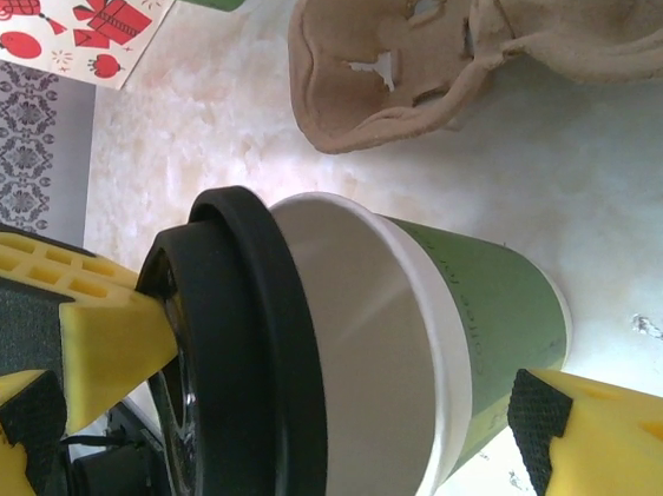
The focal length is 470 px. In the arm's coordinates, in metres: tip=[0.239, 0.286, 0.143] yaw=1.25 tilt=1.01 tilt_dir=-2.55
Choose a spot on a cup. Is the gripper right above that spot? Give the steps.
Cup: pixel (486, 308)
Spot straight below the gripper: (288, 393)
Error right in the picture ≈ 0.012 m
Error up in the picture ≈ 0.014 m
Picture right, in the arm's axes = (cos(yaw), sin(yaw)) = (cos(1.25), sin(1.25)) = (0.315, 0.949)
Picture up, in the arm's axes = (-sin(yaw), cos(yaw)) = (-0.949, 0.315)
Move = error right · picture right + error up · picture up = 0.012 · (0.315, 0.949) + 0.014 · (-0.949, 0.315) = (-0.010, 0.016) m
Goal = tip + move = (0.239, 0.286) + (-0.010, 0.016) = (0.229, 0.302) m
Length of the move = √((-0.010)² + 0.016²) = 0.019 m
Lined up (within 0.02 m)? 0.019 < 0.02, so yes
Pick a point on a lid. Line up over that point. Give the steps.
Lid: pixel (250, 343)
Spot straight below the gripper: (288, 393)
Error right in the picture ≈ 0.000 m
Error up in the picture ≈ 0.010 m
Picture right, in the arm's axes = (cos(yaw), sin(yaw)) = (cos(1.25), sin(1.25)) = (0.315, 0.949)
Picture up, in the arm's axes = (-sin(yaw), cos(yaw)) = (-0.949, 0.315)
Move = error right · picture right + error up · picture up = 0.000 · (0.315, 0.949) + 0.010 · (-0.949, 0.315) = (-0.009, 0.003) m
Goal = tip + move = (0.239, 0.286) + (-0.009, 0.003) = (0.230, 0.289) m
Length of the move = √((-0.009)² + 0.003²) = 0.009 m
Lined up before the move (within 0.02 m)? 0.009 < 0.02, so yes
